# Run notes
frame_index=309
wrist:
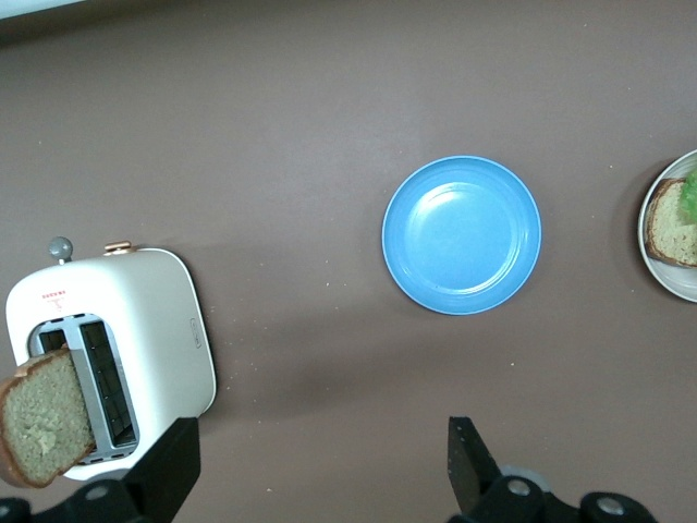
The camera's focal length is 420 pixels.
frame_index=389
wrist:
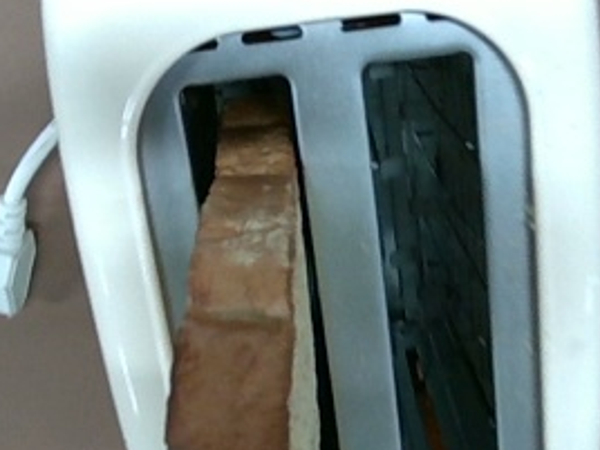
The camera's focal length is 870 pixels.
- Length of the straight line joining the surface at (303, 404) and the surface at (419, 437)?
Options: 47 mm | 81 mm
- 81 mm
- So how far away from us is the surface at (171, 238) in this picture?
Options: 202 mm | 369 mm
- 202 mm
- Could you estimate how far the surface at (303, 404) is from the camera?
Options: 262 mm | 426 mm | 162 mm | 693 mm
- 162 mm
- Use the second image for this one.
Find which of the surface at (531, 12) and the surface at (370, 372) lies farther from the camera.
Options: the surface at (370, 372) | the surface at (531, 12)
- the surface at (370, 372)
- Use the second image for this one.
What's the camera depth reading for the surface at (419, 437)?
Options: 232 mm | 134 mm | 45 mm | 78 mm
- 232 mm
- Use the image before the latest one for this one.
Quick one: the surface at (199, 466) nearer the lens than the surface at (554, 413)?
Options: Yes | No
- Yes
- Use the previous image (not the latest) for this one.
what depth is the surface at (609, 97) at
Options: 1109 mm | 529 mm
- 529 mm
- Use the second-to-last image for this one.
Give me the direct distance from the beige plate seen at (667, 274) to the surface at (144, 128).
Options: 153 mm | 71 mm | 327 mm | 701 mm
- 701 mm
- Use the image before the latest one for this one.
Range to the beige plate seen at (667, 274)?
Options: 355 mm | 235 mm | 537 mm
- 537 mm
